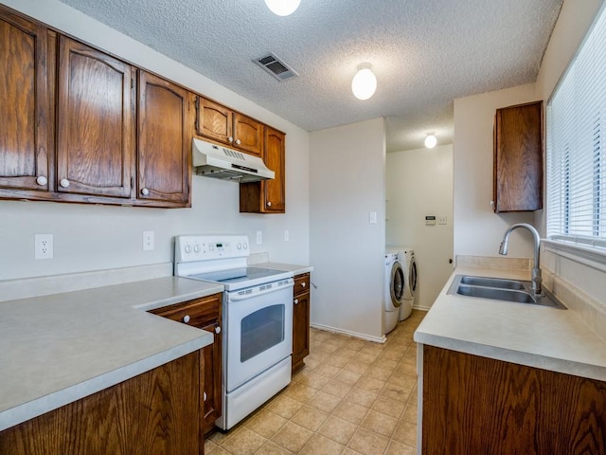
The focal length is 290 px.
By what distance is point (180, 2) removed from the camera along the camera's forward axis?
4.95 feet

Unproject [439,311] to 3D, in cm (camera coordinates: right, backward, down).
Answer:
(59, -123, 36)

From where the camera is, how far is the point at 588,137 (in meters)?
1.28

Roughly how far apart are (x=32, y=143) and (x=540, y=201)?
2957 mm

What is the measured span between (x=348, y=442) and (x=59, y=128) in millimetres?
2265

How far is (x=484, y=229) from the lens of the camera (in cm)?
253

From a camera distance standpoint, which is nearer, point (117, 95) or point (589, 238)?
point (589, 238)

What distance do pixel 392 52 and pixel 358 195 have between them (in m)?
1.55

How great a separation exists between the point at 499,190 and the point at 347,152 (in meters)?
1.66

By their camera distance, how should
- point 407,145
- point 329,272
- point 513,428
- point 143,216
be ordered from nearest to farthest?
point 513,428
point 143,216
point 329,272
point 407,145

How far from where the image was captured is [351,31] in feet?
5.66

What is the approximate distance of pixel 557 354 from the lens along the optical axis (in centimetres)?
82

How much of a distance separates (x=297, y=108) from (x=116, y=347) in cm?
261

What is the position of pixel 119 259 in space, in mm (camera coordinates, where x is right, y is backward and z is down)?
(-1135, -1769, 196)

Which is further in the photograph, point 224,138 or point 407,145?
point 407,145

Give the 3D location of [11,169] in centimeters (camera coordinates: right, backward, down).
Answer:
(-123, -120, -25)

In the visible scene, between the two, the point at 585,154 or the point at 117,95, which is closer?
the point at 585,154

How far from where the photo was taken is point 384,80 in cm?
230

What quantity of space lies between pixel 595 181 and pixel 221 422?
2.29m

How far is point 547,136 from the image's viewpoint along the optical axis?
1.94m

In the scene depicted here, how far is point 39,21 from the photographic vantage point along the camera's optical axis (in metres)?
1.29

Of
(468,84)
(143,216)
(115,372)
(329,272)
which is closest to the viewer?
(115,372)

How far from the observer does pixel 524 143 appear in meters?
2.05
